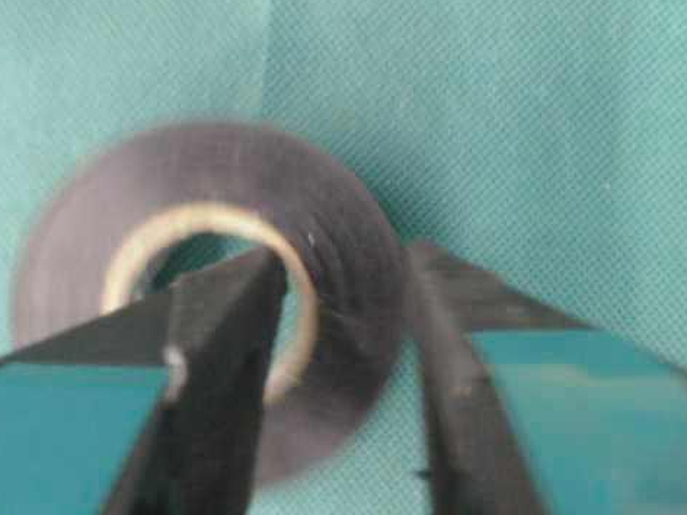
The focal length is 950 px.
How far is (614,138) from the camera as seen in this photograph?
0.596 ft

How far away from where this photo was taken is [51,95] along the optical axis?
0.187m

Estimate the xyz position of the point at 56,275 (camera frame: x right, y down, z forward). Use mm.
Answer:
(-48, 3, 159)

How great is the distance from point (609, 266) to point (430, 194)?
1.48 inches

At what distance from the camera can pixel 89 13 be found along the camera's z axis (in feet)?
0.611

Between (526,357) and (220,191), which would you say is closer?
(526,357)

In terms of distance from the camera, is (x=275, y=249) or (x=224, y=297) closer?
(x=224, y=297)

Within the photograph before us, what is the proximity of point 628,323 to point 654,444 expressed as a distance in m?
0.108

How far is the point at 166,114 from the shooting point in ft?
0.610

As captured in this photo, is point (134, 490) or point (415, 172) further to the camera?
point (415, 172)

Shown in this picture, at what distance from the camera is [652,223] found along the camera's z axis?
0.182m

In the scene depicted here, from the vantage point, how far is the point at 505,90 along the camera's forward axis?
18.2 centimetres

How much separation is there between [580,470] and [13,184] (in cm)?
14.2

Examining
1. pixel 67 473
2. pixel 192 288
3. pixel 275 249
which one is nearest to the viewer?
pixel 67 473

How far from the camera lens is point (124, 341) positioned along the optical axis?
0.102 m

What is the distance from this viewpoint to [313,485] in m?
0.187

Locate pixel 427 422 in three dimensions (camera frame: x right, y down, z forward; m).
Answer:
(0.012, 0.024, 0.136)

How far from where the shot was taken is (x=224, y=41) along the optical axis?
0.185 meters

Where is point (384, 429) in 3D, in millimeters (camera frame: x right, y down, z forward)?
(8, 34, 186)

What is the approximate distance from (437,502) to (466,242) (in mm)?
67

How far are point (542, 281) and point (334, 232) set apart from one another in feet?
0.161

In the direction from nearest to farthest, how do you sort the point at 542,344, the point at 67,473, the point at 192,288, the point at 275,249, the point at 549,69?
1. the point at 67,473
2. the point at 542,344
3. the point at 192,288
4. the point at 275,249
5. the point at 549,69

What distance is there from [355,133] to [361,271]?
38 mm
